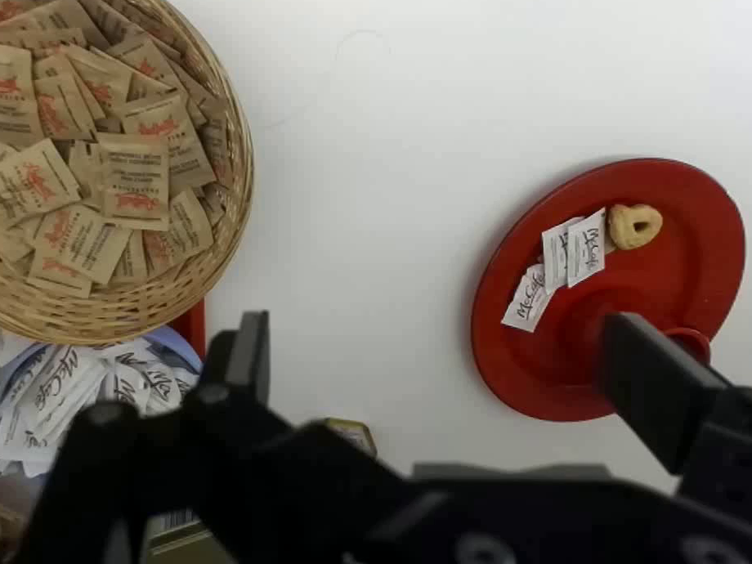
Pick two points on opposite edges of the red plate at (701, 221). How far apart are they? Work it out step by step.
Actual size ≈ 26.6 cm
Edge pixels: (472, 362), (739, 213)
Size in the image = √((739 − 472)² + (362 − 213)²) = 306 px
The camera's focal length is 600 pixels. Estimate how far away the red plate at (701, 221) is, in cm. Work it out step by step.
Distance from the camera = focal length × actual size ÷ size in the image = 600 × 26.6 ÷ 306 = 52.2 cm
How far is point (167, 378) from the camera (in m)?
0.441
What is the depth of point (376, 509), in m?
0.082
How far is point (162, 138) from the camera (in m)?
0.372
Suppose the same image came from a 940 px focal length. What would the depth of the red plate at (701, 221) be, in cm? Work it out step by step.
Distance from the camera = focal length × actual size ÷ size in the image = 940 × 26.6 ÷ 306 = 81.7 cm
